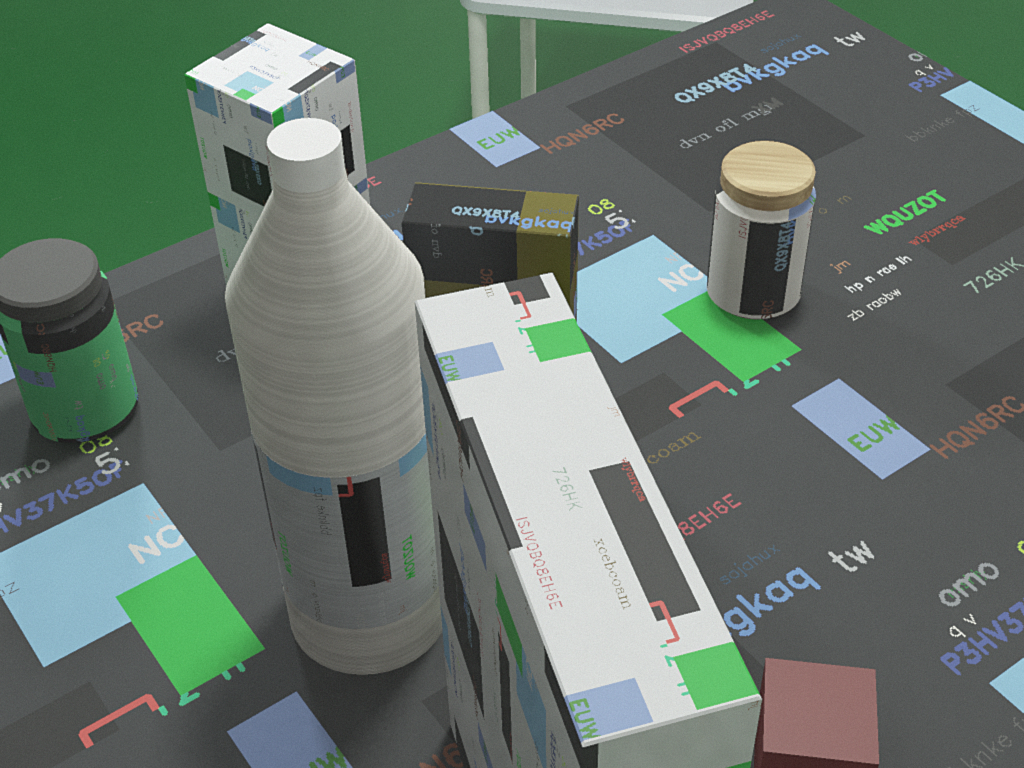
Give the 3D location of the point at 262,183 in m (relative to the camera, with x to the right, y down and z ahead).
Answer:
(-0.149, -0.120, 0.886)

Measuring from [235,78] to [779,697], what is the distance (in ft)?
1.528

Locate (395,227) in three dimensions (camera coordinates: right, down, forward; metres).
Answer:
(-0.084, -0.113, 1.064)

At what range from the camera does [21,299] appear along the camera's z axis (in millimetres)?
836

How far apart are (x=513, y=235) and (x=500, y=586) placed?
0.323 metres

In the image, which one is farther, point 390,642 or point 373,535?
point 390,642

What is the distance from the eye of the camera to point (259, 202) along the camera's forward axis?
0.900 meters

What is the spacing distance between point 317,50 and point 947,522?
464 mm

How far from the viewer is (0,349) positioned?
3.209 feet

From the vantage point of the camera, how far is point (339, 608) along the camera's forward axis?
74.8 cm

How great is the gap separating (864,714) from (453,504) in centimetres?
25.2

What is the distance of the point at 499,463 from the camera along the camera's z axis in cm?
50.1

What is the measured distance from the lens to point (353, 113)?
90.0 centimetres

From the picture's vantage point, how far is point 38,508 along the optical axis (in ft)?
2.875

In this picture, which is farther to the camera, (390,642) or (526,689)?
(390,642)

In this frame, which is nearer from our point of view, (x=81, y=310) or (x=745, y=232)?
(x=81, y=310)

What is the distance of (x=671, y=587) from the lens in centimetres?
46.1
